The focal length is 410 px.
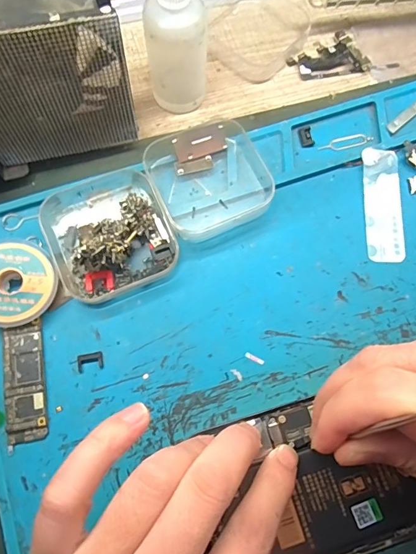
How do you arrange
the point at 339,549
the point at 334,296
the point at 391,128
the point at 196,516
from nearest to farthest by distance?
the point at 196,516 → the point at 339,549 → the point at 334,296 → the point at 391,128

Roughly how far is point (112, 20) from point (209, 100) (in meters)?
0.104

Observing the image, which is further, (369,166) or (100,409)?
(369,166)

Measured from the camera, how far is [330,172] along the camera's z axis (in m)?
0.251

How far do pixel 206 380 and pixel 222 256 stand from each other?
0.228ft

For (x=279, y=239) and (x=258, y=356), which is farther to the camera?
(x=279, y=239)

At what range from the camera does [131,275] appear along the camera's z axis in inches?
8.81

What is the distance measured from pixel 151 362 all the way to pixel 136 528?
0.279 feet

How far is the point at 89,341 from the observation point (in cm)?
21.5

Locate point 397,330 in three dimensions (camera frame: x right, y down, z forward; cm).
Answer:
(10.3, 2.9, 22.1)

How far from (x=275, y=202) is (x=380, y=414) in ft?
0.469

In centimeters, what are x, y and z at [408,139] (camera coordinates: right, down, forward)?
(12.5, -8.5, 25.4)

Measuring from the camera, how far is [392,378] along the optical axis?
135 mm

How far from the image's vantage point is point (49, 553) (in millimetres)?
138

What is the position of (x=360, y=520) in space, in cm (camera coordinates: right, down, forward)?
(6.9, 11.1, 18.5)

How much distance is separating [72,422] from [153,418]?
40 millimetres

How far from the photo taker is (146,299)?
0.735ft

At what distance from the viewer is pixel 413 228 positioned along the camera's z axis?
239mm

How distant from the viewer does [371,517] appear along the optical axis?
7.30 inches

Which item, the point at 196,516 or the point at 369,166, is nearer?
the point at 196,516

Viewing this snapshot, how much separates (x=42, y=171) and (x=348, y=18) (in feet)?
0.794

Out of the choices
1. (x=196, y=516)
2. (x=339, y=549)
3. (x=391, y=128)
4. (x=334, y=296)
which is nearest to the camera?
(x=196, y=516)

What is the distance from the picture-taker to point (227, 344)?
0.216m
